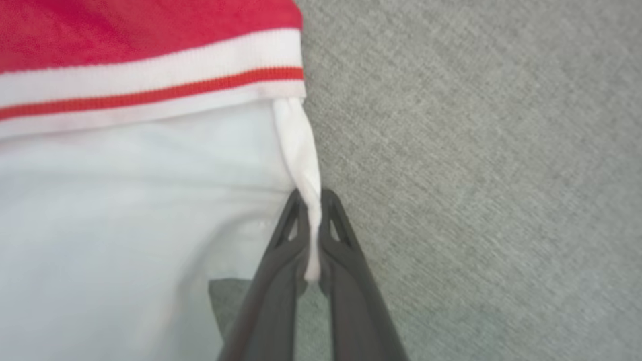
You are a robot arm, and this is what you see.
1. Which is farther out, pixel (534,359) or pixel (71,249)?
pixel (534,359)
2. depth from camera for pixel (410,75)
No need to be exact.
0.11 meters
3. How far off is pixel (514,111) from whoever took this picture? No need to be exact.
0.11 meters
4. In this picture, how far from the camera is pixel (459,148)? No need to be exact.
0.11 meters
